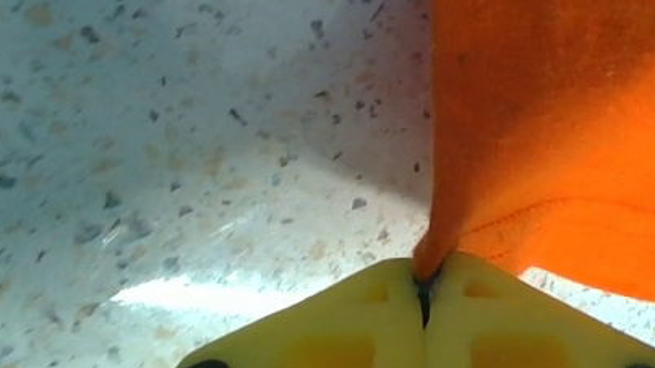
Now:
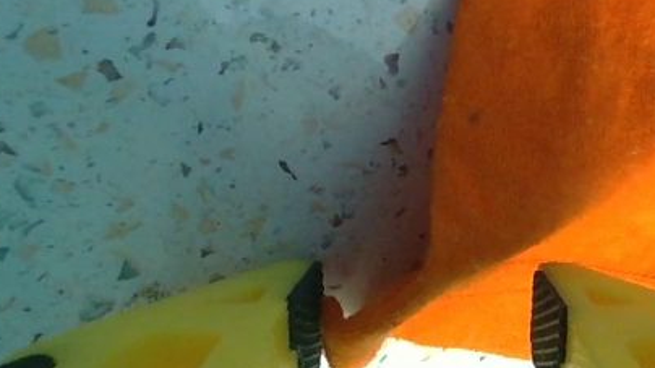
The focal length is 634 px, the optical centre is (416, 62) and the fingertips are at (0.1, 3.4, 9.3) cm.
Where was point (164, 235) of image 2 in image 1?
[140, 171]
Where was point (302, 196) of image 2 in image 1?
[251, 140]
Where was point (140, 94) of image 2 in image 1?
[114, 54]
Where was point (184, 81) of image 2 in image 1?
[148, 43]
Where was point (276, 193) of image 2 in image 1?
[229, 137]
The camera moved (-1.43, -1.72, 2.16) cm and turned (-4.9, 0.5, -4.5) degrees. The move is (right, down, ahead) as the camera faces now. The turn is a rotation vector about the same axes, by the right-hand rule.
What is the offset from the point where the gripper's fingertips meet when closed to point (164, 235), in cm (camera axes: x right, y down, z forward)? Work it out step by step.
In image 1: (140, 171)
Lens distortion: small
Without the rotation = (140, 171) rotated by (4.9, -0.5, 4.5) degrees = (131, 94)
Parallax in y = 94 - 235 = -141 px
Pixels from centre = 94 - 62 = 32 px
Depth = (focal length * move down - pixels from centre * move ahead) / parallax = (634 * (-1.72) - 32 * 2.16) / (-141) = (-1090.48 - 69.12) / (-141) = -1159.6 / (-141) = 8.2 cm
Right of the camera = (x - centre x) * depth / focal length = (164 - 416) * 8.2 / 634 = -3.3 cm
Down from the camera = (y - centre y) * depth / focal length = (235 - 62) * 8.2 / 634 = 2.2 cm
From the fingertips = (right, down, depth) - fingertips = (-3.3, 2.2, 8.2) - (0.1, 3.4, 9.3) = (-3.4, -1.2, -1.1) cm
Would the fingertips close on that exact spot? maybe
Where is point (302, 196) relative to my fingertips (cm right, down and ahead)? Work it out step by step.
In image 1: (251, 140)
Lens distortion: small
Without the rotation = (251, 140) rotated by (4.9, -0.5, 4.5) degrees = (243, 72)
Parallax in y = 72 - 196 = -124 px
Pixels from centre = 72 - 62 = 10 px
Depth = (focal length * move down - pixels from centre * move ahead) / parallax = (634 * (-1.72) - 10 * 2.16) / (-124) = (-1090.48 - 21.6) / (-124) = -1112.08 / (-124) = 9.0 cm
Right of the camera = (x - centre x) * depth / focal length = (302 - 416) * 9.0 / 634 = -1.6 cm
Down from the camera = (y - centre y) * depth / focal length = (196 - 62) * 9.0 / 634 = 1.9 cm
From the fingertips = (right, down, depth) - fingertips = (-1.6, 1.9, 9.0) - (0.1, 3.4, 9.3) = (-1.7, -1.5, -0.3) cm
Would the fingertips close on that exact spot? maybe
